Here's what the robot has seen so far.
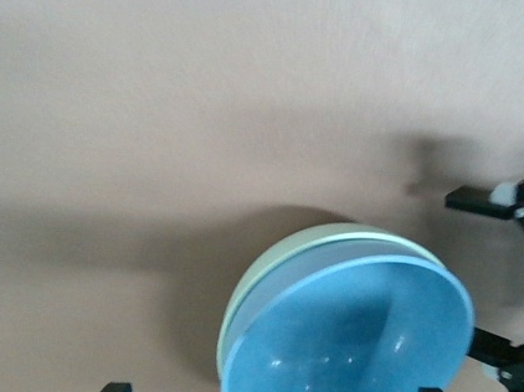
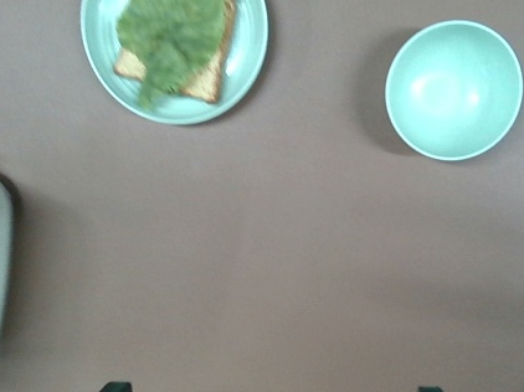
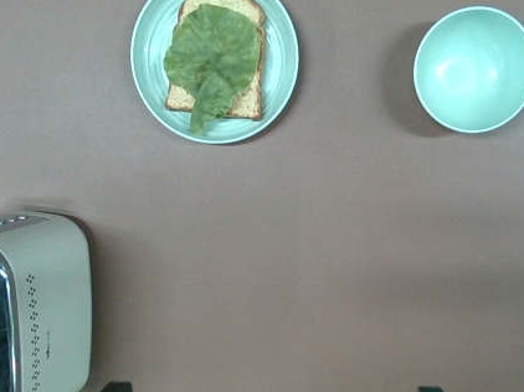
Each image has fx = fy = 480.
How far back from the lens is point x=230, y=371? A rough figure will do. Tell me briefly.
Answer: 25 inches.
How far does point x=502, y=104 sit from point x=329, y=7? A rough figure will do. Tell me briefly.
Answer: Estimated: 9 inches.
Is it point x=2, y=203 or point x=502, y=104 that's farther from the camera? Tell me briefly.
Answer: That would be point x=2, y=203.
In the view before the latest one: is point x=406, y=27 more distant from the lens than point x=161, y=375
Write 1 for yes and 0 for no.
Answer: 0
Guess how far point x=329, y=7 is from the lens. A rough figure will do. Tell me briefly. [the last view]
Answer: It's 23 inches away.
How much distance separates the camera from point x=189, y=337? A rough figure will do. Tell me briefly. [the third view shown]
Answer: 25 inches or so.
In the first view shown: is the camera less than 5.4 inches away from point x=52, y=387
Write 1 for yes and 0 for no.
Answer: 0
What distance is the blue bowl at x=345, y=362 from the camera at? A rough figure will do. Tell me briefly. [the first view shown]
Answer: I'd say 12 inches.
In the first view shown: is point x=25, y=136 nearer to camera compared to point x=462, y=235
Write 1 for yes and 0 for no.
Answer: 1
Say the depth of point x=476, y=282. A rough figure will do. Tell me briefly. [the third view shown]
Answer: That's 23 inches.
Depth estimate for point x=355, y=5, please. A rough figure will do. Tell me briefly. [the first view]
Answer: 10 inches or so.
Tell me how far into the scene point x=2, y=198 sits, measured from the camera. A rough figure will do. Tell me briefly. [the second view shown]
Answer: Maybe 23 inches.
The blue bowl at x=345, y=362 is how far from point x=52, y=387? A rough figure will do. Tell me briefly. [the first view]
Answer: Roughly 7 inches in a straight line.
